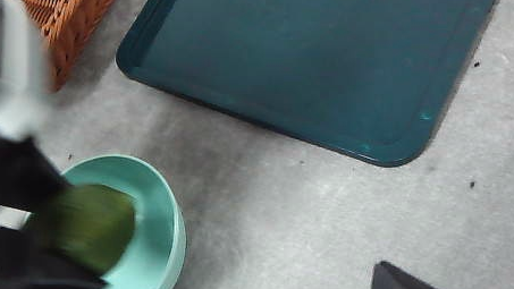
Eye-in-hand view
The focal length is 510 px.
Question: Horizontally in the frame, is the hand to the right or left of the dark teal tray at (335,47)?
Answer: left

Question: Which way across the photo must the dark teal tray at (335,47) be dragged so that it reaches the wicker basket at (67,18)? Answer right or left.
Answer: left

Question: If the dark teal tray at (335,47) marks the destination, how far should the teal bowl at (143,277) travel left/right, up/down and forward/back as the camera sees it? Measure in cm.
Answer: 14 to the right, then 16 up, then 3 forward

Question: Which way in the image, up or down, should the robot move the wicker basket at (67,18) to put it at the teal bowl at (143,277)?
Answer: down

